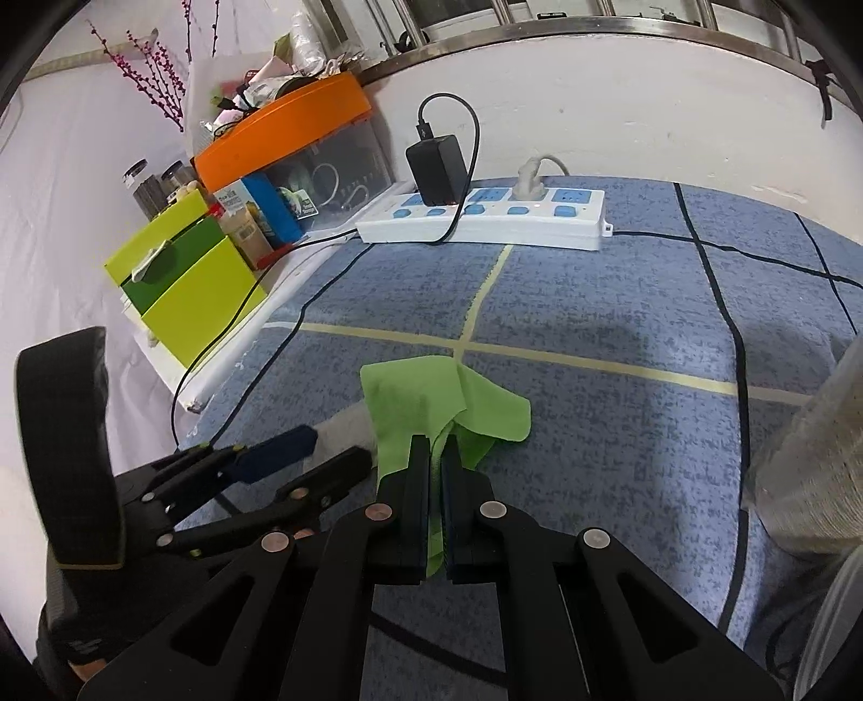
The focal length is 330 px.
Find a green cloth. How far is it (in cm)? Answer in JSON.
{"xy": [432, 398], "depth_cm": 12.9}
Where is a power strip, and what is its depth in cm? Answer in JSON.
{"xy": [567, 217], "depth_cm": 22.8}
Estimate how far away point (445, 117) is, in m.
0.407
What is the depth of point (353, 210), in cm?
47.5
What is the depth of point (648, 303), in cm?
17.6
